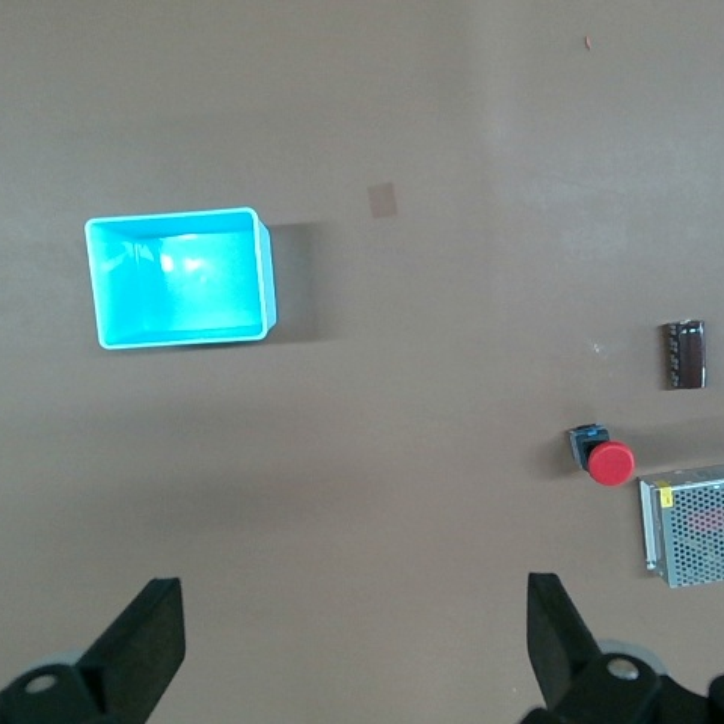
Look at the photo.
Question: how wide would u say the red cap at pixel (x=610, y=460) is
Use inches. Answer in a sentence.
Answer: Edge to edge, the red cap at pixel (x=610, y=460) spans 1.5 in.

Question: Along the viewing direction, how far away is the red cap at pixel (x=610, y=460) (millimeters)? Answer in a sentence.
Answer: The z-distance from the camera to the red cap at pixel (x=610, y=460) is 490 mm.

